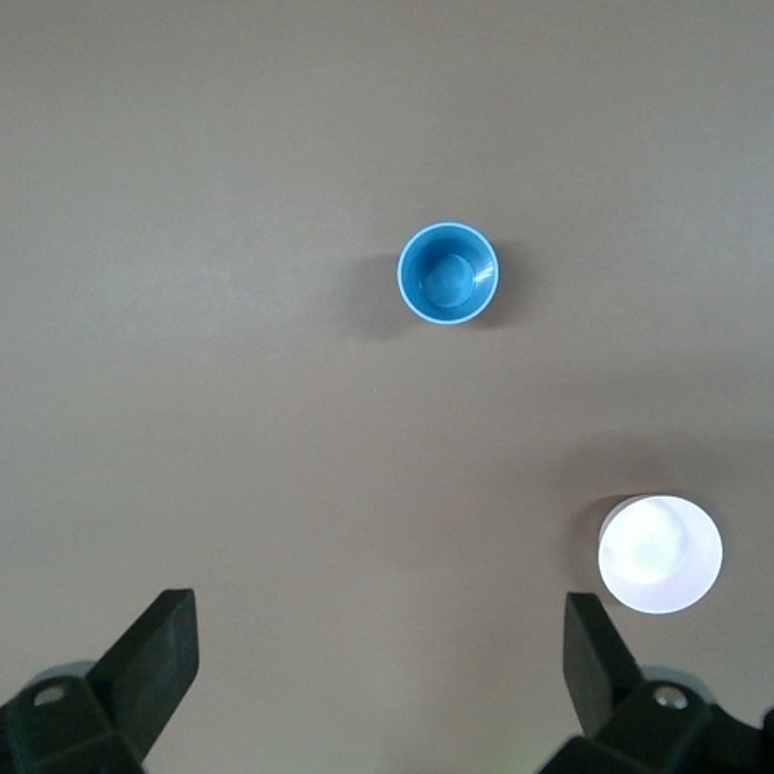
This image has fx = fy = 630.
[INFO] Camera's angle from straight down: 8 degrees
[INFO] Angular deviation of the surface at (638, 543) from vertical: 89 degrees
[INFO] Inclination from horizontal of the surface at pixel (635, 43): 0 degrees
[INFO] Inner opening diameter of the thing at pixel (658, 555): 4.5 in
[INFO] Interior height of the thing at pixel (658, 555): 0.7 in
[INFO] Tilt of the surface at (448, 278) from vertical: 79 degrees
